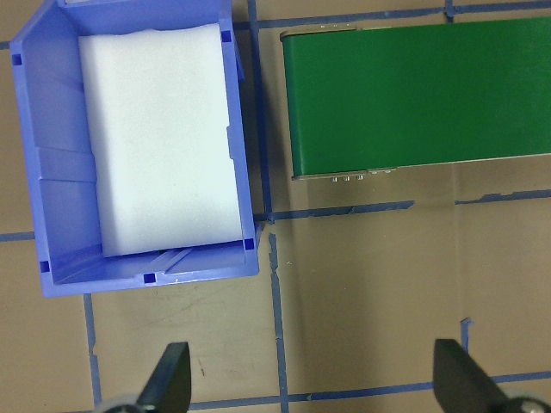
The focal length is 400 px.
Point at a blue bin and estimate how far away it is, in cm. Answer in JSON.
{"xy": [73, 267], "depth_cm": 40.8}
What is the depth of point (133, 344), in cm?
51.4
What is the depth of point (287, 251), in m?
0.51
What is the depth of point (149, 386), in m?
0.11
